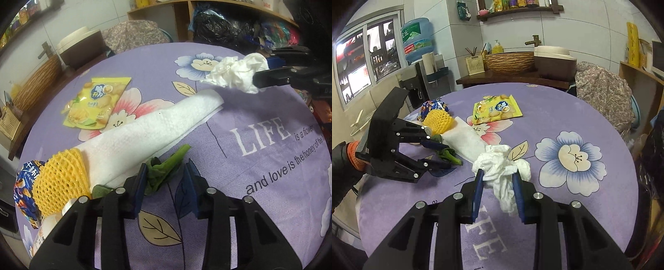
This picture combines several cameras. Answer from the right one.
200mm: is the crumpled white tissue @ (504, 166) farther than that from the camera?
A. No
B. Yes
A.
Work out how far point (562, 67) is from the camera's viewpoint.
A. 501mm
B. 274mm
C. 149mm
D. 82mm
A.
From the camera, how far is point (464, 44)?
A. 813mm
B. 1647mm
A.
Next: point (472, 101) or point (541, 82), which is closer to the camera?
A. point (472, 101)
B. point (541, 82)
A.
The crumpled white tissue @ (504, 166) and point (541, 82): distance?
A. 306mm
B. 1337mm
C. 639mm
C.
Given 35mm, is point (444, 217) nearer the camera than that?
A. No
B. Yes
A.
